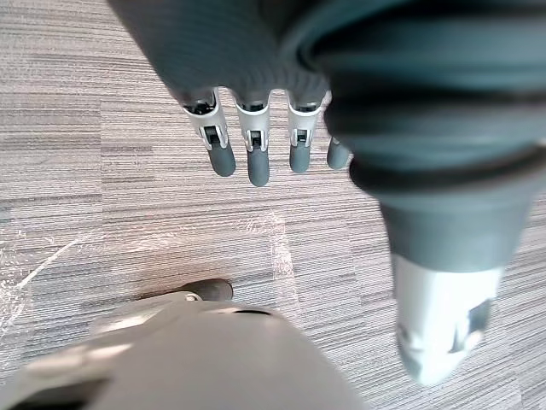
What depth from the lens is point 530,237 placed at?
844 millimetres

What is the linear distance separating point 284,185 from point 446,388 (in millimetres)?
656

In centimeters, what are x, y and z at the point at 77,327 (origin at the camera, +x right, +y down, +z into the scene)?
(-35.5, 20.2, 44.9)

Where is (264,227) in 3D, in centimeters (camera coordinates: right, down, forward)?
(-3.6, 3.5, 57.0)

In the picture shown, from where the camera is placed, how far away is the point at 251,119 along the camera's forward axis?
133 mm

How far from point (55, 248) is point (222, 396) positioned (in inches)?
19.82

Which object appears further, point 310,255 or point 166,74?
point 310,255

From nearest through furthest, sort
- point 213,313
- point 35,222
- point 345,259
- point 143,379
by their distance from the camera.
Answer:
point 143,379
point 213,313
point 35,222
point 345,259

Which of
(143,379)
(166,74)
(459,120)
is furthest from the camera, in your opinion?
(143,379)

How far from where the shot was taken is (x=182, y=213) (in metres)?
0.53

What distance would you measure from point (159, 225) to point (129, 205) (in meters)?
0.07

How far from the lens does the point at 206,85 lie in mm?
86

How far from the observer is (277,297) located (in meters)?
0.55

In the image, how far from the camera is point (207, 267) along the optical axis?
0.52 meters

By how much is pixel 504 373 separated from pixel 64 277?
1.10 m

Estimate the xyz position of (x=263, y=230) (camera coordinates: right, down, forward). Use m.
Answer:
(-0.038, 0.040, 0.568)

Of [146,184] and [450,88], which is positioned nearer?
[450,88]

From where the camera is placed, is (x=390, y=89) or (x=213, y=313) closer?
(x=390, y=89)

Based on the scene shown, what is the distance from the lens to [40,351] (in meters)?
0.43

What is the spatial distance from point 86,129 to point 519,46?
0.63 meters

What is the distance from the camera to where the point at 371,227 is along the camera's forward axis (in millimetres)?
657

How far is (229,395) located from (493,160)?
5.46 inches

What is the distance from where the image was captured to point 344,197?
0.65 m
